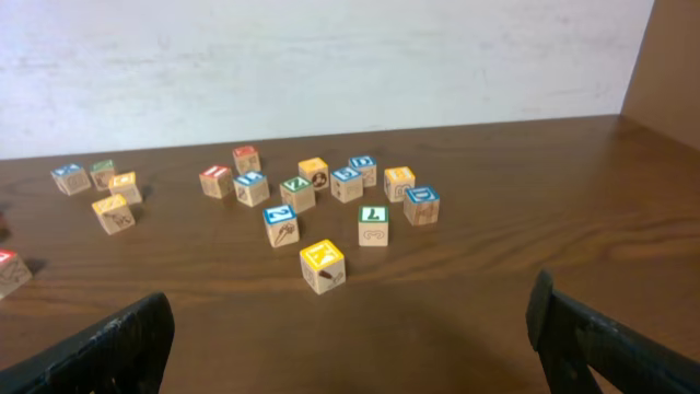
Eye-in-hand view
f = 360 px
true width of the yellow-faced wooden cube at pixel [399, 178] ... 4 cm
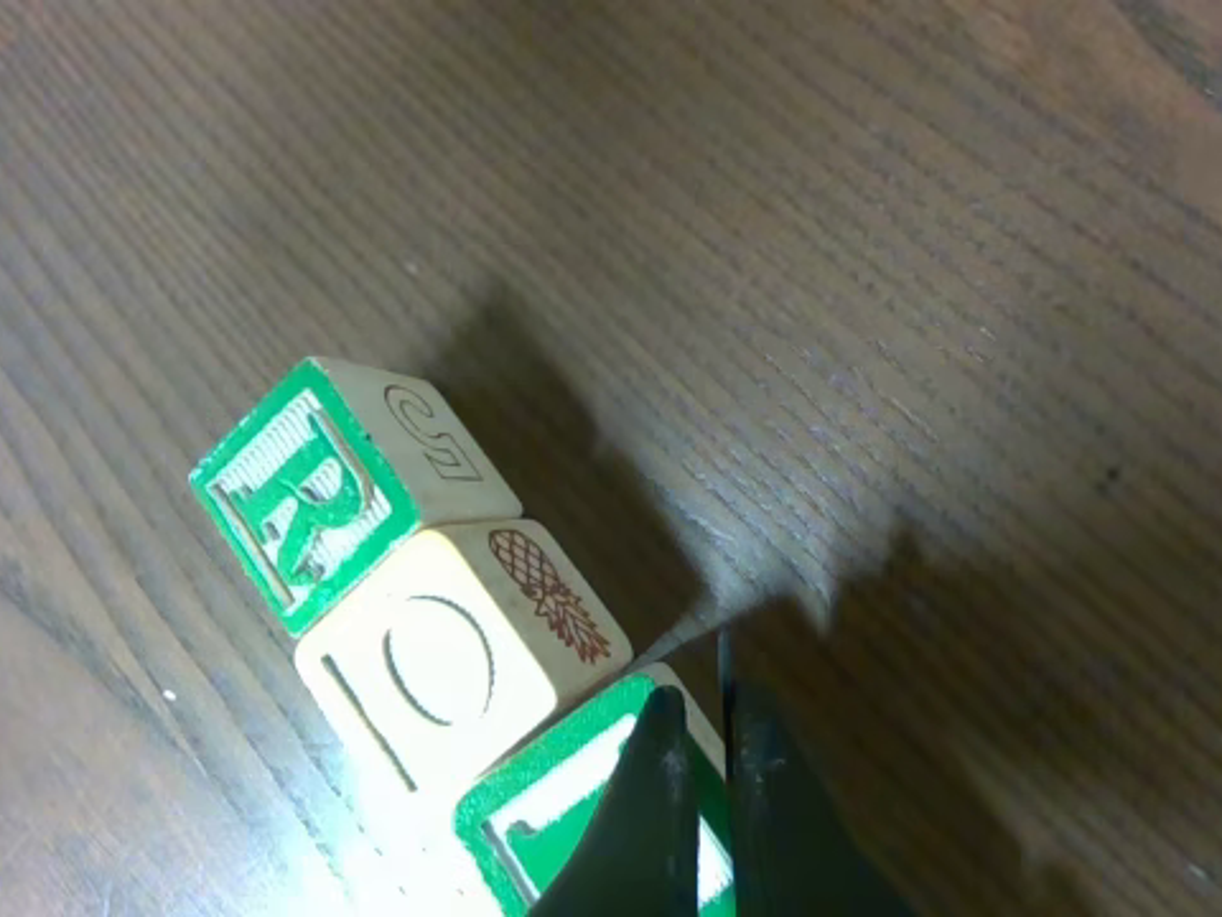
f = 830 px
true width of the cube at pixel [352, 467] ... 4 cm
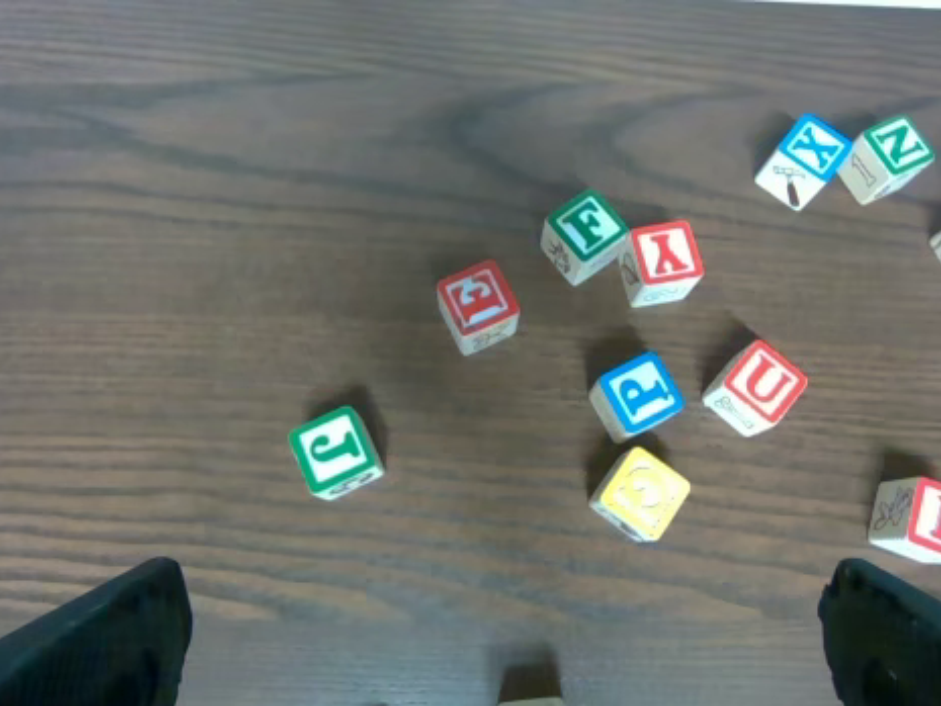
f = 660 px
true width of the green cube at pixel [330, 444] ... 3 cm
